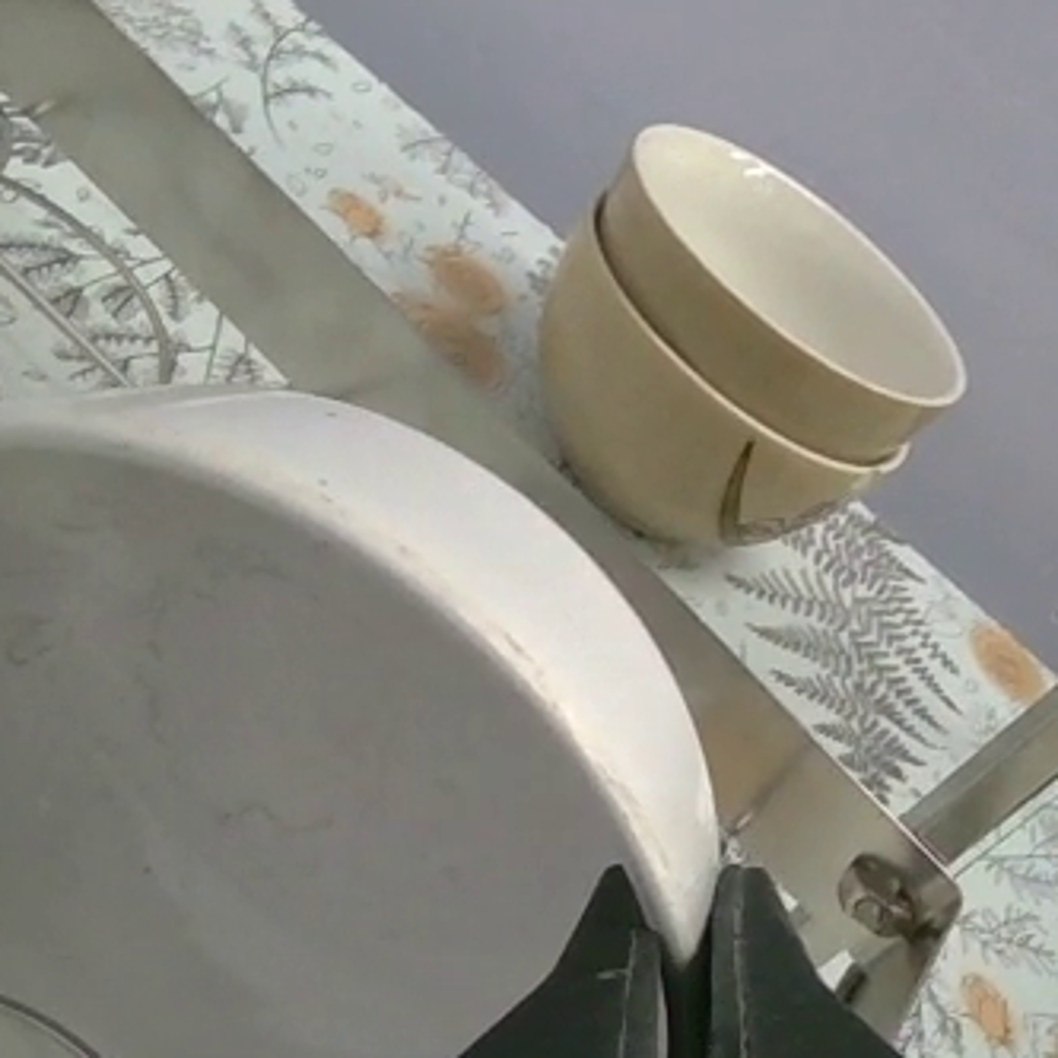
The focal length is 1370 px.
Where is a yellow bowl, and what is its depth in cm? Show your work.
Pixel: (694, 471)
Opposite edges: (543, 321), (807, 520)
Span in the image = √((807 − 543)² + (520 − 321)²) = 331 px
Physical span ≈ 9.1 cm
Depth = focal length × physical span / span in the image = 1370 × 9.1 / 331 = 37.7 cm
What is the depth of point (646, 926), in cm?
11.9
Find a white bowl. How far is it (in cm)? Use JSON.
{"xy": [198, 738], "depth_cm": 16.6}
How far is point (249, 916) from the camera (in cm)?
17.7
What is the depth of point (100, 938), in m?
0.173
